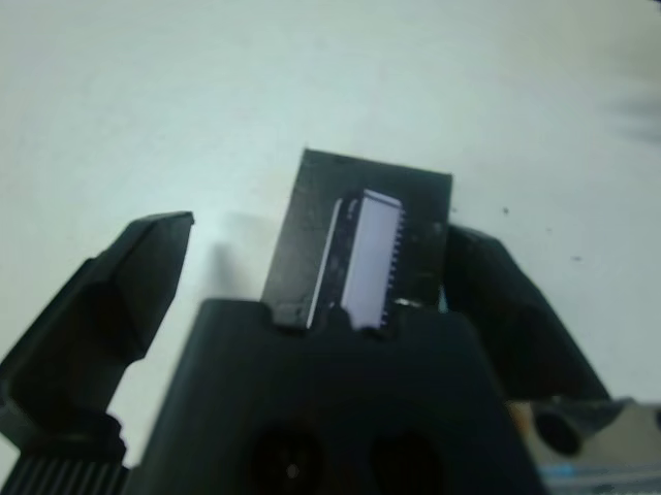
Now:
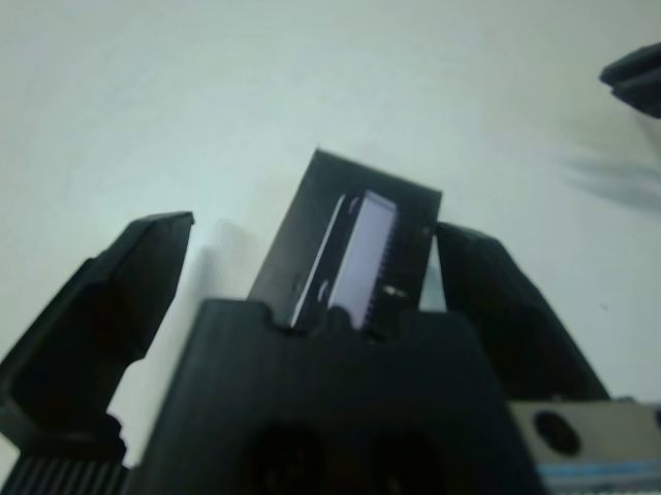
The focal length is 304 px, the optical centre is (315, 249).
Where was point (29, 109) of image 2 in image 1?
out of view
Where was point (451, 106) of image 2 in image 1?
[448, 38]
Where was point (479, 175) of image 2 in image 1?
[494, 122]
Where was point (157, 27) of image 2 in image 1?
[89, 23]
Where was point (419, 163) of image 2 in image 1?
[416, 122]
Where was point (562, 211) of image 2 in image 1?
[603, 151]
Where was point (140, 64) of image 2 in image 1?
[78, 72]
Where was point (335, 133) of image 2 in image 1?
[309, 105]
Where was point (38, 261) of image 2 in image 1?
[15, 323]
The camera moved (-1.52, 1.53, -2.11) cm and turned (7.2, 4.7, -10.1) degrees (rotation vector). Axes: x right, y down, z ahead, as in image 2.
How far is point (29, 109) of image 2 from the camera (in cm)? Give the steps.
Match in image 1: out of view, so can't triangulate
Estimated depth: about 14.9 cm
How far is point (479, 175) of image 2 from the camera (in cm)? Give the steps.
Match in image 1: (494, 122)
Lens distortion: small
Without the rotation = (494, 122) rotated by (-7.2, -4.7, 10.1) degrees = (471, 197)
Shift in y = 197 - 175 = 22 px
Pixels from centre = 197 - 249 = -52 px
Depth = (focal length * move down - pixels from centre * move ahead) / shift = (304 * 1.53 - (-52) * (-2.11)) / 22 = (465.12 - 109.72) / 22 = 355.4 / 22 = 16.2 cm
